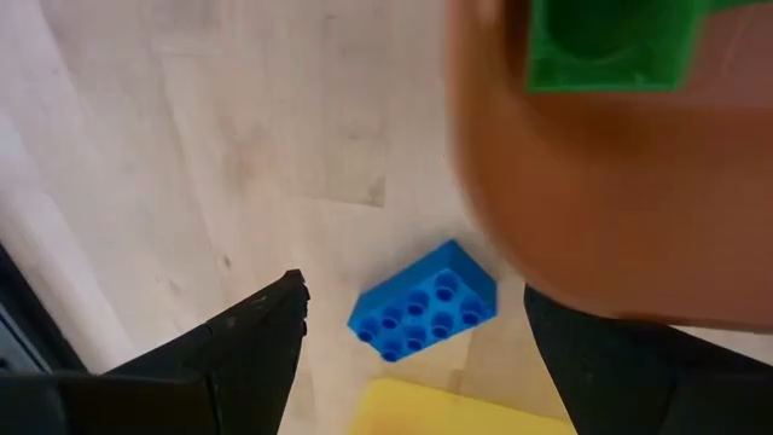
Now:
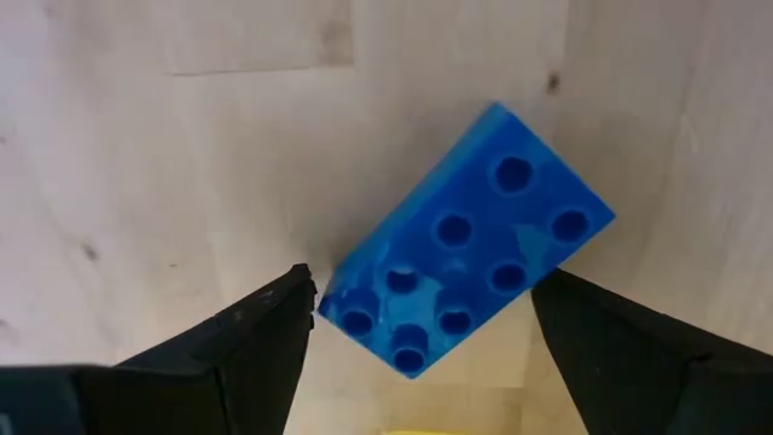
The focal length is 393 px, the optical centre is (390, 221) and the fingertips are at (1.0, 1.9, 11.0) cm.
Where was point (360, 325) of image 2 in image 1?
[367, 337]
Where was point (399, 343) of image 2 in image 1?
[387, 348]
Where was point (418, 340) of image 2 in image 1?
[396, 348]
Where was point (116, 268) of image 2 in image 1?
[240, 271]
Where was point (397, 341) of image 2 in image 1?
[386, 347]
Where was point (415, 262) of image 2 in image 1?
[395, 317]
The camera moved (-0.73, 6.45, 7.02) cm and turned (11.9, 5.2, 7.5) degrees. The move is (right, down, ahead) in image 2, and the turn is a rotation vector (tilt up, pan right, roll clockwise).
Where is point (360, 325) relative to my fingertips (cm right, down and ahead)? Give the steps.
In image 1: (367, 337)
Lens distortion: small
Corrected for the turn = (367, 337) rotated by (-11.9, -5.2, -7.5) degrees = (350, 439)
Disparity in y = 439 − 325 = 114 px
Pixels from centre = 439 − 221 = 218 px
Depth = (focal length × move down − pixels from centre × move ahead) / disparity = (393 × 6.45 − 218 × 7.02) / 114 = (2534.85 − 1530.36) / 114 = 1004.49 / 114 = 8.8 cm
Right of the camera = (x − centre x) × depth / focal length = (360 − 390) × 8.8 / 393 = -0.7 cm
Down from the camera = (y − centre y) × depth / focal length = (325 − 221) × 8.8 / 393 = 2.3 cm
Offset = (right, down, depth) − fingertips = (-0.7, 2.3, 8.8) − (1.0, 1.9, 11.0) = (-1.7, 0.4, -2.2) cm
Between the fingers? yes
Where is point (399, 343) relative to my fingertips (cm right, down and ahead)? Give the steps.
In image 1: (387, 348)
Lens distortion: small
Corrected for the turn = (387, 348) rotated by (-11.9, -5.2, -7.5) degrees = (373, 448)
Disparity in y = 448 − 343 = 105 px
Pixels from centre = 448 − 221 = 227 px
Depth = (focal length × move down − pixels from centre × move ahead) / disparity = (393 × 6.45 − 227 × 7.02) / 105 = (2534.85 − 1593.54) / 105 = 941.31 / 105 = 9.0 cm
Right of the camera = (x − centre x) × depth / focal length = (399 − 390) × 9.0 / 393 = 0.2 cm
Down from the camera = (y − centre y) × depth / focal length = (343 − 221) × 9.0 / 393 = 2.8 cm
Offset = (right, down, depth) − fingertips = (0.2, 2.8, 9.0) − (1.0, 1.9, 11.0) = (-0.8, 0.9, -2.0) cm
Between the fingers? yes
